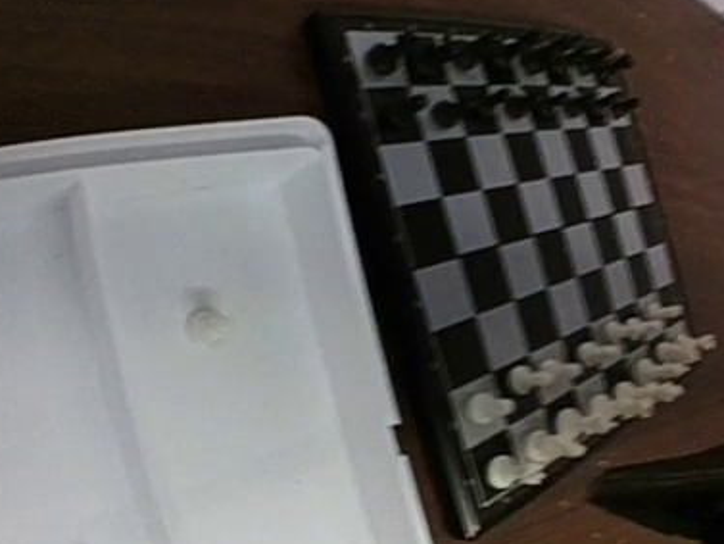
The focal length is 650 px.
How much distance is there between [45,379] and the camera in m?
0.224

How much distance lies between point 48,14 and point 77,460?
18.6cm

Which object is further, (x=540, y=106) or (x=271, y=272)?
(x=540, y=106)

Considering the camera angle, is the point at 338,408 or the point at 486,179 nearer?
the point at 338,408

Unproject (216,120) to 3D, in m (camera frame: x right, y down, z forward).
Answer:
(-0.068, -0.070, 0.289)

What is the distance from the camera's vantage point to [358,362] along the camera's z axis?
10.67 inches

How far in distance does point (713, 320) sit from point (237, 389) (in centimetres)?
45.8

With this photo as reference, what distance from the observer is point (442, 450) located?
12.20 inches

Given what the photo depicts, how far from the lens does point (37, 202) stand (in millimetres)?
224

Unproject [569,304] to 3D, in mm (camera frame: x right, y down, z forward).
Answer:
(127, 20, 381)

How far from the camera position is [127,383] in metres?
0.242

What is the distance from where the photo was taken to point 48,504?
21.5 centimetres

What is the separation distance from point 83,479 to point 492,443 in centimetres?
20.4

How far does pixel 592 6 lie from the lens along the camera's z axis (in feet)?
1.651

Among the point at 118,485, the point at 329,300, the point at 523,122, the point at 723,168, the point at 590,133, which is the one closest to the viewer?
the point at 118,485

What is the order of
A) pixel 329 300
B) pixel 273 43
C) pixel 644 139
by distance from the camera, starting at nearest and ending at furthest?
pixel 329 300 < pixel 273 43 < pixel 644 139

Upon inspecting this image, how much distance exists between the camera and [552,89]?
1.350 ft

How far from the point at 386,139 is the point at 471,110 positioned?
68mm

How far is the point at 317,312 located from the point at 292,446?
0.061 metres

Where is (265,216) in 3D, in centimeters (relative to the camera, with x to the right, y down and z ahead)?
(-4.4, -2.5, 29.1)

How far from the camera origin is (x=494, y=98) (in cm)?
36.5

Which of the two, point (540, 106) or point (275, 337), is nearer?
point (275, 337)

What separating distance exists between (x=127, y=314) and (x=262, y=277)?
0.208 ft
